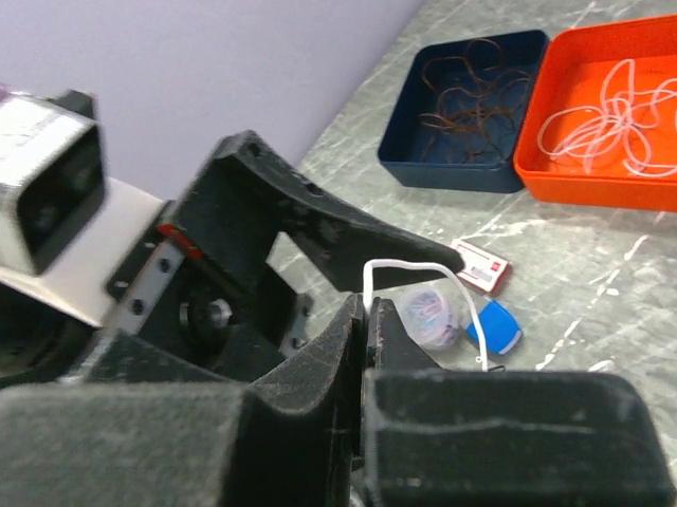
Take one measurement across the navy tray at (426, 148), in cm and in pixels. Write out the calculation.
Real size: about 19.7 cm
Edge pixels: (447, 189), (473, 39)
Size in the image = sqrt((473 - 447)^2 + (189 - 39)^2) = 152 px
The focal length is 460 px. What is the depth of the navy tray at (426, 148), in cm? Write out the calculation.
Distance = focal length * real size / size in the image = 460 * 19.7 / 152 = 59.6 cm
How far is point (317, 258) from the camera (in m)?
0.237
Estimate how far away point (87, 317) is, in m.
0.156
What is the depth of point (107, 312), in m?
0.162
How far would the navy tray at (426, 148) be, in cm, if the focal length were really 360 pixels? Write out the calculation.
Distance = focal length * real size / size in the image = 360 * 19.7 / 152 = 46.7 cm
